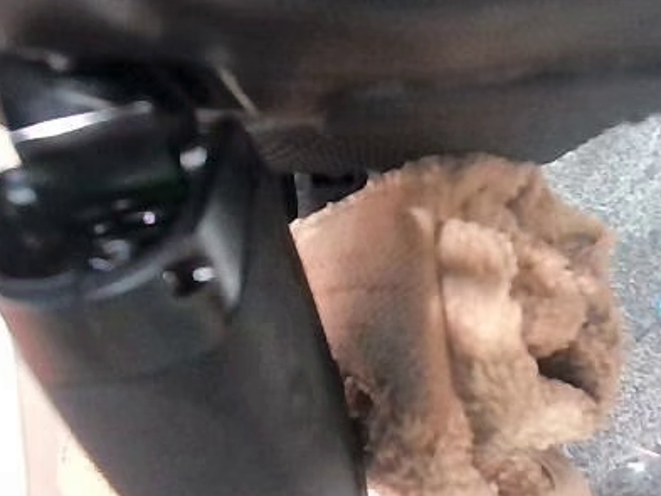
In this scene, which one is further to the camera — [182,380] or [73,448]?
[73,448]

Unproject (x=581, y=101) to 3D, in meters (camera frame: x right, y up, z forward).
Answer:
(0.031, 0.018, 0.064)

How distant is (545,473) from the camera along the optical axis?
0.074 m

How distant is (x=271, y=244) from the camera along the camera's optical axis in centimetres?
6.4

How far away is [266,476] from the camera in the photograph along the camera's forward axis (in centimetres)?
6.6

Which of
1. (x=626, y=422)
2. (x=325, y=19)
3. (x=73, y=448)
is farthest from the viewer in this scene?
(x=626, y=422)

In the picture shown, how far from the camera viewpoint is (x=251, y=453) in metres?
0.065

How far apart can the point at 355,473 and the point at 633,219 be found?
46.2cm

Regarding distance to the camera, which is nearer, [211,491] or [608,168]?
[211,491]

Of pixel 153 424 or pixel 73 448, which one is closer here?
pixel 153 424

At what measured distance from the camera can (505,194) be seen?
7.1cm

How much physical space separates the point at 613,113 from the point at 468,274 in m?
0.028

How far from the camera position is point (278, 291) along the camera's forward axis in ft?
0.211

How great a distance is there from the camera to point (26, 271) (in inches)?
2.20

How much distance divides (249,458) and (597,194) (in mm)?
486

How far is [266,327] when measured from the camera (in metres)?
0.062

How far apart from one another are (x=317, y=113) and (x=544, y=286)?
3.8 centimetres

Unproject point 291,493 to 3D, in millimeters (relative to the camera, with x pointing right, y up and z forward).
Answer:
(-5, -34, 68)

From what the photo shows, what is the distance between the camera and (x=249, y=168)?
0.063 meters

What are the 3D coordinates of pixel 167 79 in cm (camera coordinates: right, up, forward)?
(-1.7, 1.7, 5.8)

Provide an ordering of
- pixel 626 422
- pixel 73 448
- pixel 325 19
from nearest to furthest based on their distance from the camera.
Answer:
1. pixel 325 19
2. pixel 73 448
3. pixel 626 422
